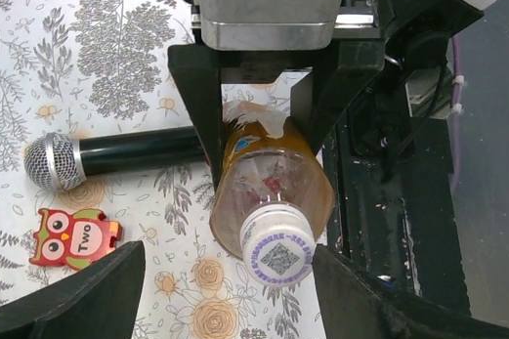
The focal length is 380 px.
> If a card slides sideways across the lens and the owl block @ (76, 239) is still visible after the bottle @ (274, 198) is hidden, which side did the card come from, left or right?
Right
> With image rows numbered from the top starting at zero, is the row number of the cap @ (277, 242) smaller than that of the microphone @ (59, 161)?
No
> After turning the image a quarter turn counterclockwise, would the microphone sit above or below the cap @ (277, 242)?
Below
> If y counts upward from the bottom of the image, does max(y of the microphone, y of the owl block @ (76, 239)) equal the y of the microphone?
Yes
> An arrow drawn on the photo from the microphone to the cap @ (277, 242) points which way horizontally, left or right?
Right
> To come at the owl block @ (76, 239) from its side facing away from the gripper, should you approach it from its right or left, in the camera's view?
Left
